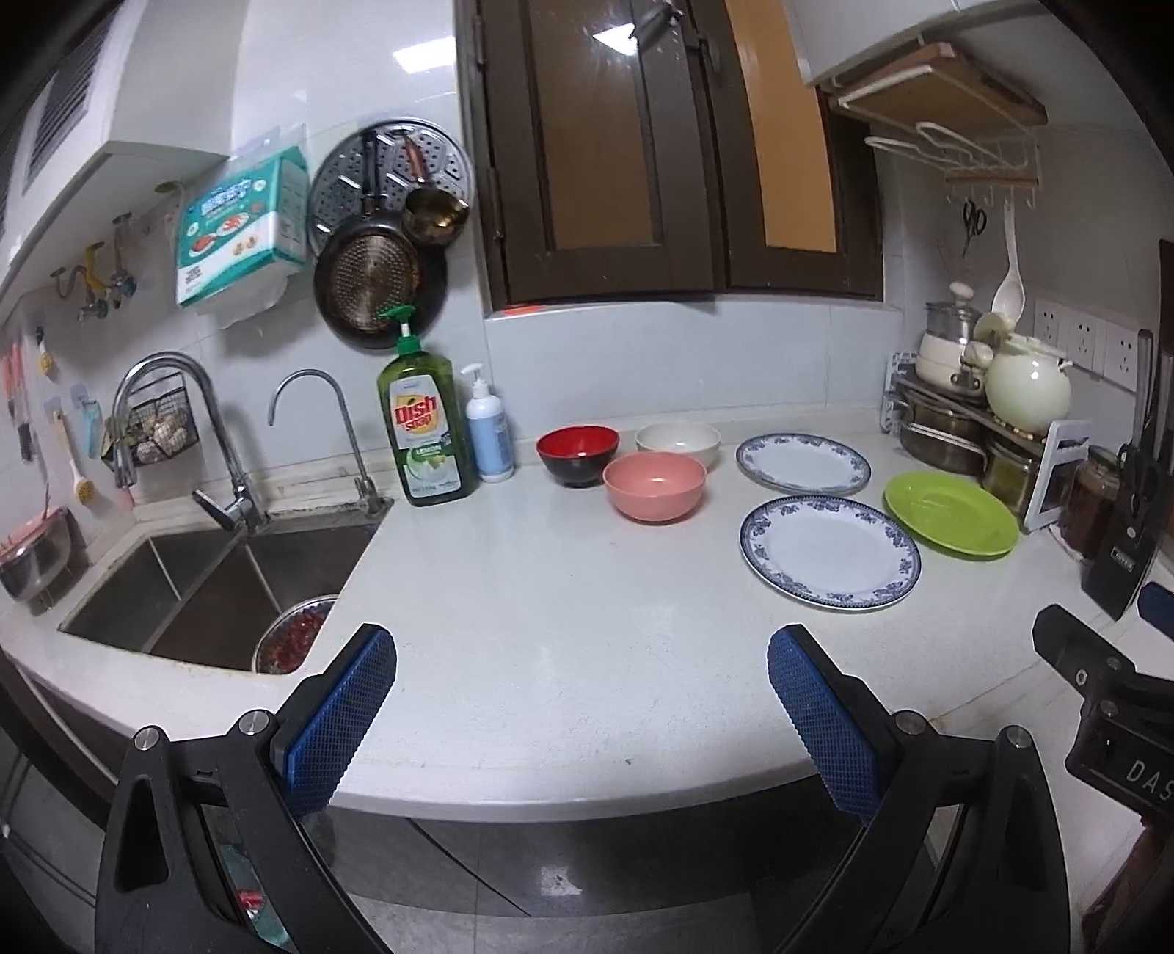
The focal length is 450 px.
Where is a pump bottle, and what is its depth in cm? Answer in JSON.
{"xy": [489, 434], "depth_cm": 65.5}
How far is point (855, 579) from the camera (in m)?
0.40
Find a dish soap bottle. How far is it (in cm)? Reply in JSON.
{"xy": [424, 434], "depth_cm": 59.6}
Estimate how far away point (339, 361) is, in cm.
65.1
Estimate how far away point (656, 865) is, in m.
0.34
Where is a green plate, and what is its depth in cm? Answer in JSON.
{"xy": [950, 514], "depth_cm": 46.5}
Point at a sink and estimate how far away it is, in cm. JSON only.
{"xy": [213, 587], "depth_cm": 56.0}
